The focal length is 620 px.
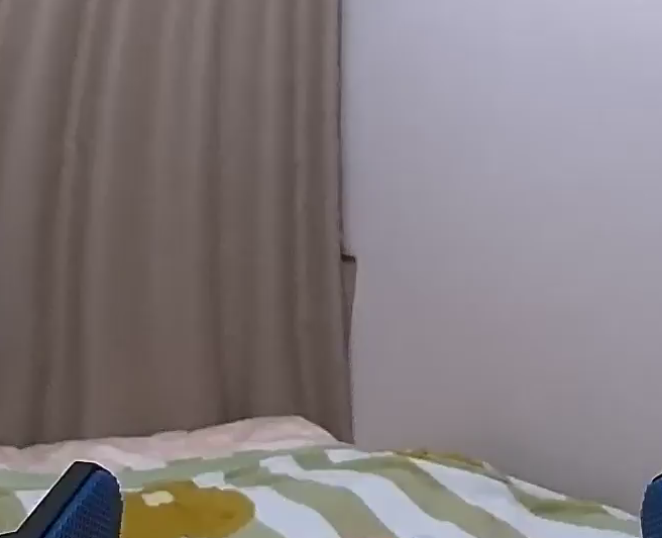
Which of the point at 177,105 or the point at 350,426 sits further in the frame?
the point at 350,426

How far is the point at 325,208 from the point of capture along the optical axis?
4.588 feet

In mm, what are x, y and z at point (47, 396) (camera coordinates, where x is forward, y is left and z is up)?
(1097, 551, -235)

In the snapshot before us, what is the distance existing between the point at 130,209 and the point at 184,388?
375mm

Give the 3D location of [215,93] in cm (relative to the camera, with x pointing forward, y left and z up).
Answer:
(129.7, 25.2, 38.0)

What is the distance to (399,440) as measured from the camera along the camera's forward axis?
1300mm

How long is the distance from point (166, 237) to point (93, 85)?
1.139 feet

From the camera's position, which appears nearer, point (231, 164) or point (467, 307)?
point (467, 307)

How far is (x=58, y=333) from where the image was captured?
1099 millimetres

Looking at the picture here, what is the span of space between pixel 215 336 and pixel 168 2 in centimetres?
72.6

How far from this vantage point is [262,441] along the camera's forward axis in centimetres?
124.3

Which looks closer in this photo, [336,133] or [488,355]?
[488,355]

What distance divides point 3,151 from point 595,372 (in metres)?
1.112

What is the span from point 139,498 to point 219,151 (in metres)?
0.745

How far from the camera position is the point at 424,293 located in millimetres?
1242

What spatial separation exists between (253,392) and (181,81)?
0.682m

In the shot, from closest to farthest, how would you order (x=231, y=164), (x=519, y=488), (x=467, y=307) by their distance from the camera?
(x=519, y=488)
(x=467, y=307)
(x=231, y=164)

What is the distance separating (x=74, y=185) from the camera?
1.130m

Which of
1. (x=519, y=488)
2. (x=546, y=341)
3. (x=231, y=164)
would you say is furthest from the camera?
(x=231, y=164)

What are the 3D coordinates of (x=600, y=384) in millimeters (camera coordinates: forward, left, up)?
(922, -433, -182)

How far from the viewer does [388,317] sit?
1.322 meters

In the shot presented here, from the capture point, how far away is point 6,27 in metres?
1.027

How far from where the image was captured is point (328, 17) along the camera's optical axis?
1.429 m
